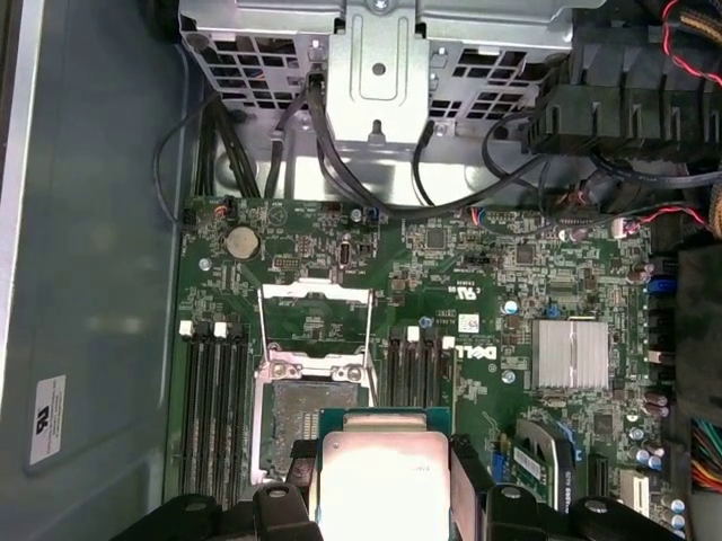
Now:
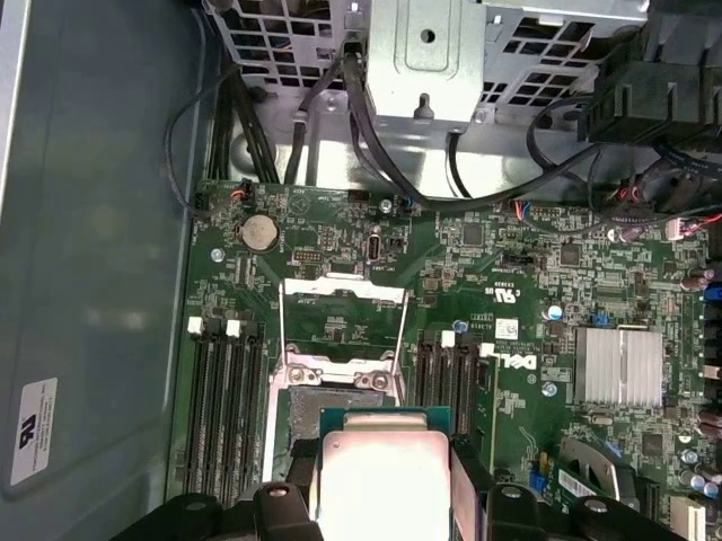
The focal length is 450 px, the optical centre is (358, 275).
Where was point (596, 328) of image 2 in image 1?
[548, 320]
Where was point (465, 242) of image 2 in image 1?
[429, 246]
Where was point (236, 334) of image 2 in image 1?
[223, 335]
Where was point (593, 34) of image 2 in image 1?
[527, 60]
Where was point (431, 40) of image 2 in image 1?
[382, 72]
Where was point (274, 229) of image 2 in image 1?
[256, 239]
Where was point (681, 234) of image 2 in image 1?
[625, 233]
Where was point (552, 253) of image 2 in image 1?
[508, 253]
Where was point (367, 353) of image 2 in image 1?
[342, 348]
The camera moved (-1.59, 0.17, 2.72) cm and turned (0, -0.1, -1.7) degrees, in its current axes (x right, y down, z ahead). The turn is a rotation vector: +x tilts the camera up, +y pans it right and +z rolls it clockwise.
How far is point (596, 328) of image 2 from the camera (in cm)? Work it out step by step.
In image 1: (548, 320)
Lens distortion: small
Without the rotation = (548, 320) rotated by (0, 0.1, 1.7) degrees = (548, 326)
Disparity in x = 548 - 596 = -48 px
Pixels from centre = 548 - 358 = 190 px
Depth = (focal length * move right - pixels from centre * move ahead) / disparity = (450 * (-1.59) - 190 * 2.72) / (-48) = (-715.5 - 516.8) / (-48) = -1232.3 / (-48) = 25.7 cm
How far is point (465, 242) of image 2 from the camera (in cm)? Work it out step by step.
In image 1: (429, 246)
Lens distortion: small
Without the rotation = (429, 246) rotated by (0, 0.1, 1.7) degrees = (431, 248)
Disparity in x = 431 - 465 = -34 px
Pixels from centre = 431 - 358 = 73 px
Depth = (focal length * move right - pixels from centre * move ahead) / disparity = (450 * (-1.59) - 73 * 2.72) / (-34) = (-715.5 - 198.56) / (-34) = -914.06 / (-34) = 26.9 cm
